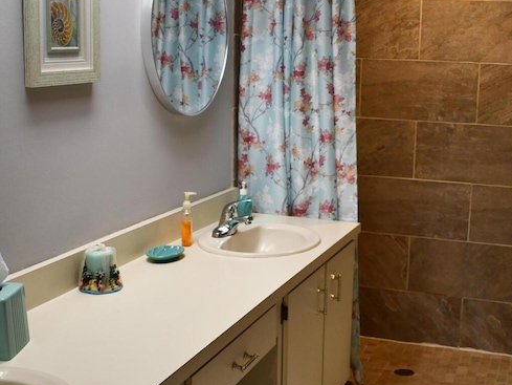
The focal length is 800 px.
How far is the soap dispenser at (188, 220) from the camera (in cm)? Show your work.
Edge pixels: (189, 191), (185, 247)
True size ≈ 19.0 cm
Size in pixels = √((189 - 185)² + (247 - 191)²) = 56 px
Distance from the camera = focal length × true size / size in pixels = 800 × 19.0 / 56 = 271.4 cm
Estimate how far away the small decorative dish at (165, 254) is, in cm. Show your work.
Edge pixels: (146, 256), (184, 252)
True size ≈ 12.3 cm
Size in pixels = √((184 - 146)² + (256 - 252)²) = 38 px
Distance from the camera = focal length × true size / size in pixels = 800 × 12.3 / 38 = 258.9 cm
